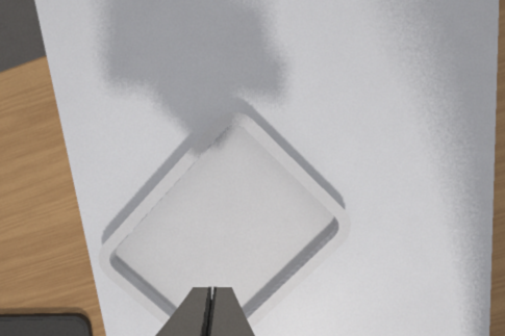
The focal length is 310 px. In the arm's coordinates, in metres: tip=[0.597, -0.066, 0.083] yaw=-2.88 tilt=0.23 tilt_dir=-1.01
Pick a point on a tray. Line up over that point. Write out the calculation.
Tray: at (226, 225)
Spot straight below the gripper: (231, 235)
Error right in the picture ≈ -0.004 m
Error up in the picture ≈ 0.008 m
Picture right, in the arm's axes = (cos(yaw), sin(yaw)) = (cos(-2.88), sin(-2.88)) = (-0.966, -0.259)
Picture up, in the arm's axes = (-sin(yaw), cos(yaw)) = (0.259, -0.966)
Move = error right * picture right + error up * picture up = -0.004 * (-0.966, -0.259) + 0.008 * (0.259, -0.966) = (0.006, -0.007) m
Goal = tip + move = (0.597, -0.066) + (0.006, -0.007) = (0.603, -0.073) m
Distance to move = sqrt(0.006^2 + (-0.007)^2) = 0.009 m
Lined up before moving (within 0.02 m)? 0.009 < 0.02, so yes
